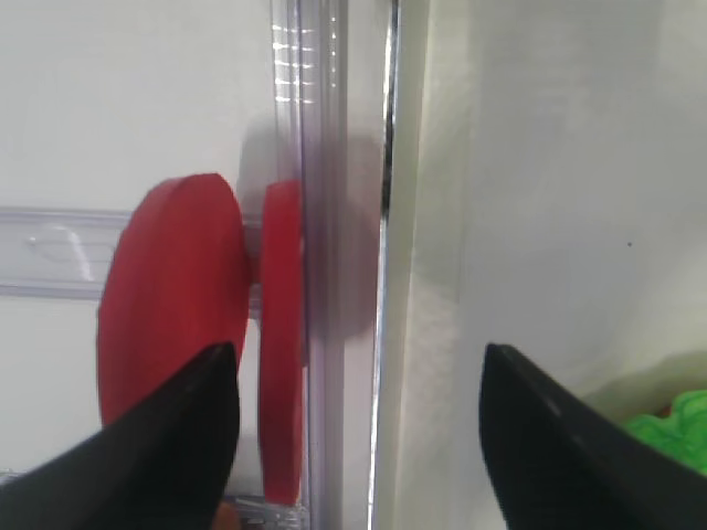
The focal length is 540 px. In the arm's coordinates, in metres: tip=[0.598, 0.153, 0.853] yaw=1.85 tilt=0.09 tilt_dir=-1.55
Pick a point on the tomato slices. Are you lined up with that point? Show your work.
Tomato slices: pixel (177, 309)
Spot straight below the gripper: (373, 254)
Error right in the picture ≈ -0.042 m
Error up in the picture ≈ 0.010 m, after correcting for the viewing angle (in raw pixels, the point is below the landing spot)
Picture right, in the arm's axes = (cos(yaw), sin(yaw)) = (cos(1.85), sin(1.85)) = (-0.276, 0.961)
Picture up, in the arm's axes = (-sin(yaw), cos(yaw)) = (-0.961, -0.276)
Move = error right * picture right + error up * picture up = -0.042 * (-0.276, 0.961) + 0.010 * (-0.961, -0.276) = (0.002, -0.043) m
Goal = tip + move = (0.598, 0.153) + (0.002, -0.043) = (0.600, 0.110) m
Distance to move = sqrt(0.002^2 + (-0.043)^2) = 0.043 m
Lined up (within 0.02 m)? 0.043 >= 0.02, so no
